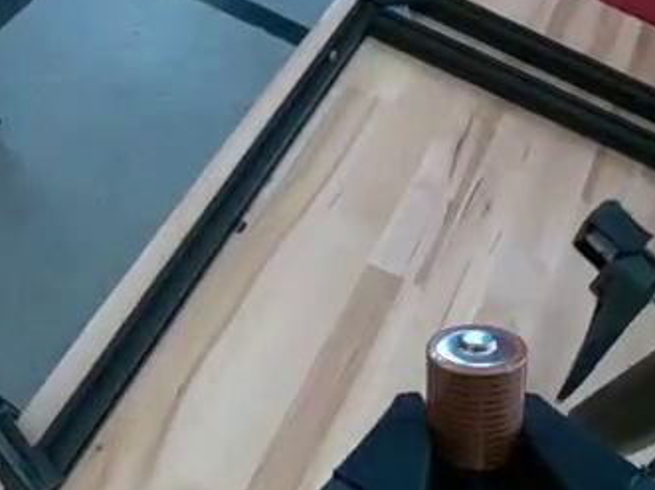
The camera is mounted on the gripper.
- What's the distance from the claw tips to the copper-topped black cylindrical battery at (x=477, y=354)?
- I estimate 0.027 metres.
